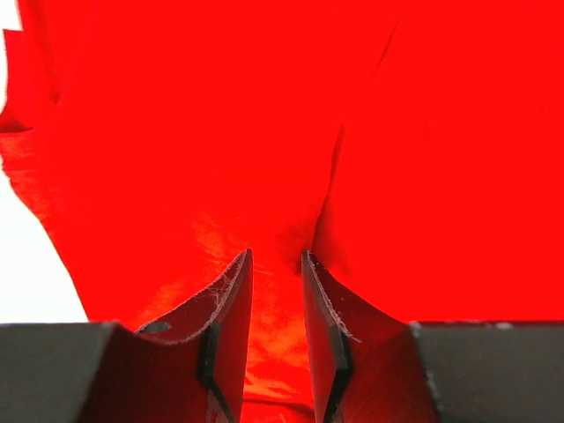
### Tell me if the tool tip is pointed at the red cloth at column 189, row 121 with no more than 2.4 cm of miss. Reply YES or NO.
NO

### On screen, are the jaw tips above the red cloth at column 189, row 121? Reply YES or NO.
NO

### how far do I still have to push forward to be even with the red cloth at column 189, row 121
5.0 cm

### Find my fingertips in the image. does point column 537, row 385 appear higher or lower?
lower

